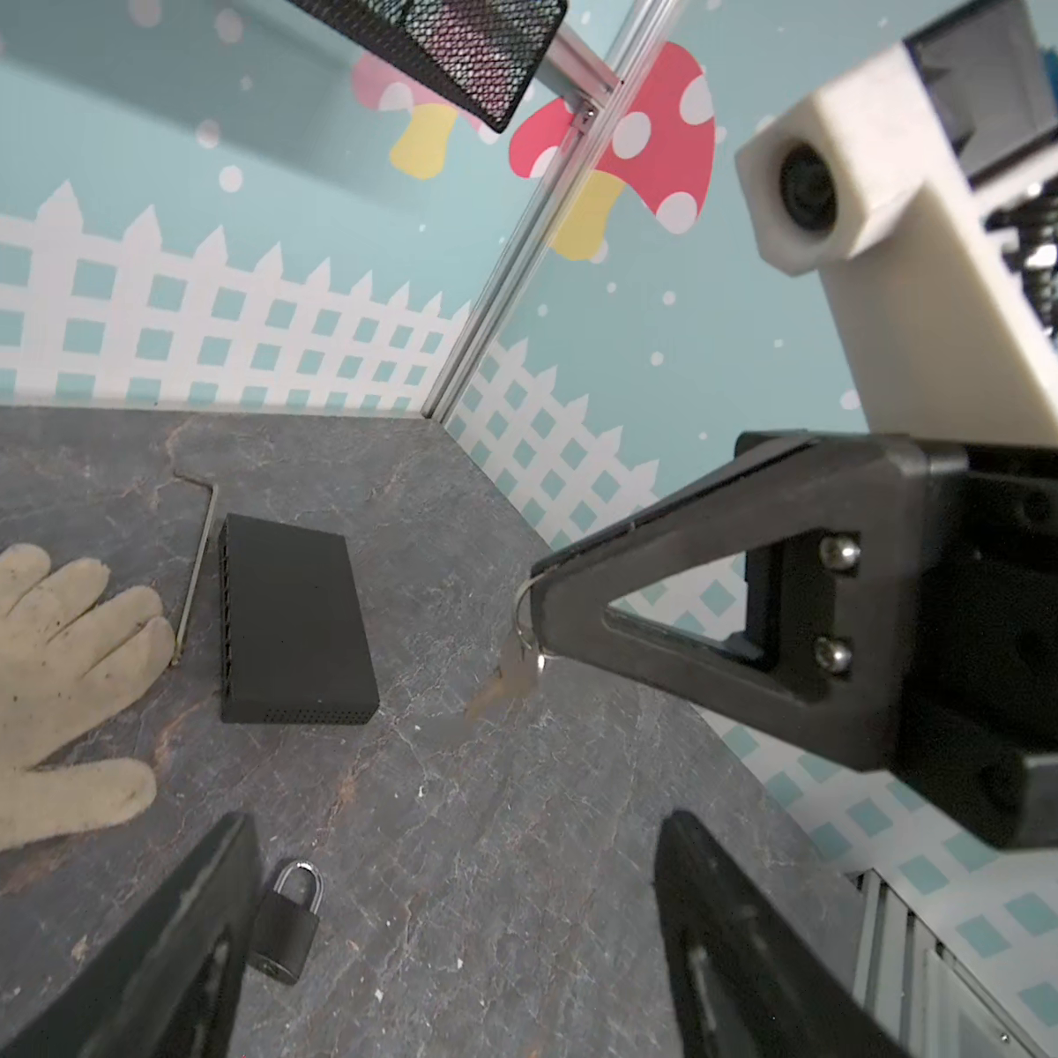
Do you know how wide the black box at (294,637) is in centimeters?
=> 10.0cm.
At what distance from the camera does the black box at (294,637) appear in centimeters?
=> 41.2cm.
